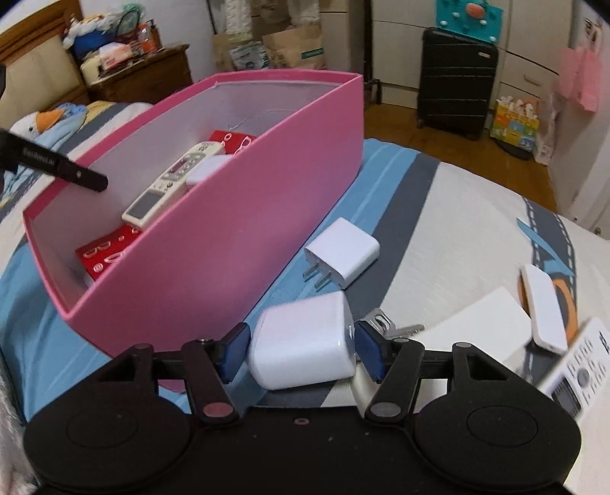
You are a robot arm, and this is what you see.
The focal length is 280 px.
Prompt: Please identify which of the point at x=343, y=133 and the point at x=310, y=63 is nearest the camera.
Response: the point at x=343, y=133

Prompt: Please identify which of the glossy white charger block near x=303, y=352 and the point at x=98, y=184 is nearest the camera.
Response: the glossy white charger block near x=303, y=352

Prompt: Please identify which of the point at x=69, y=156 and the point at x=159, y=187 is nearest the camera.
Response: the point at x=159, y=187

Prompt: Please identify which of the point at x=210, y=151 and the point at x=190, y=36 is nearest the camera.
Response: the point at x=210, y=151

